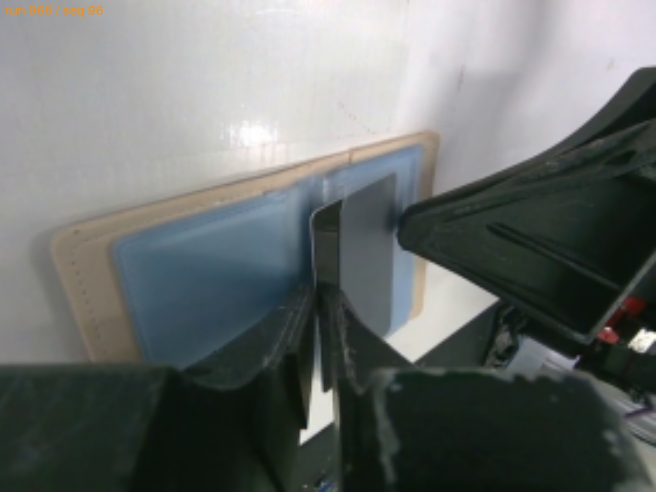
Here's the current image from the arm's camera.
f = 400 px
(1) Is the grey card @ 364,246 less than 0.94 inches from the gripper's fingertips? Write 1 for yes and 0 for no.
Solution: 0
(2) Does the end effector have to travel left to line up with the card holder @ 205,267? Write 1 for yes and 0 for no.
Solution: 1
